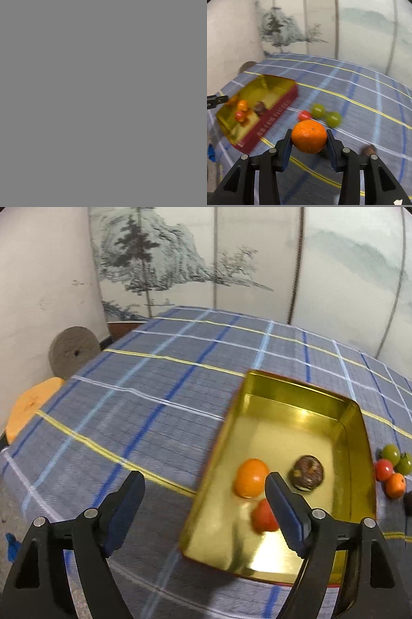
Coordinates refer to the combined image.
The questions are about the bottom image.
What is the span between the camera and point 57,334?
106.6cm

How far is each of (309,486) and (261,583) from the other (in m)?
0.112

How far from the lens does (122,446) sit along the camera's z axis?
22.9 centimetres

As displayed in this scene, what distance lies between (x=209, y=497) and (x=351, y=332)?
0.960 metres

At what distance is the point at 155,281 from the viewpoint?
1.058 meters

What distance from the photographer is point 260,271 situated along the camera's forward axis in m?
0.732

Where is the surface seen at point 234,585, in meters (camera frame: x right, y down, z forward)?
(0.026, 0.154, 0.123)

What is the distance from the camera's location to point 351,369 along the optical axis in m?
0.373

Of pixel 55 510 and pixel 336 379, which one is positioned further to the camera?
pixel 336 379

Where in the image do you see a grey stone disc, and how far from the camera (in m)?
(73, 353), 1.197 m

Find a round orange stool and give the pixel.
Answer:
[29,410]

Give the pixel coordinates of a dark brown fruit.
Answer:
[306,472]

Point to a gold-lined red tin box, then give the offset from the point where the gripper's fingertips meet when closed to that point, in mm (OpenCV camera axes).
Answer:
(358, 429), offset (206, -21, 72)

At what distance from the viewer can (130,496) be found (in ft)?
0.276

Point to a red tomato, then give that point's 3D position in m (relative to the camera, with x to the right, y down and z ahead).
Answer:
(262, 516), at (0.050, 0.091, 0.149)

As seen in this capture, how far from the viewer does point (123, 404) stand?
0.280 metres

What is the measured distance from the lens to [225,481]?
198 millimetres

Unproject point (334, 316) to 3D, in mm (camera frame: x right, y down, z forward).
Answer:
(587, -445, 665)

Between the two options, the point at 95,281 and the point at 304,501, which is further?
the point at 95,281

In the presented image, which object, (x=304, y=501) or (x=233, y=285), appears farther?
(x=233, y=285)

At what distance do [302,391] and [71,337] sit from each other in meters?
1.556

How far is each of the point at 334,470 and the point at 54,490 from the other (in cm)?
35.9
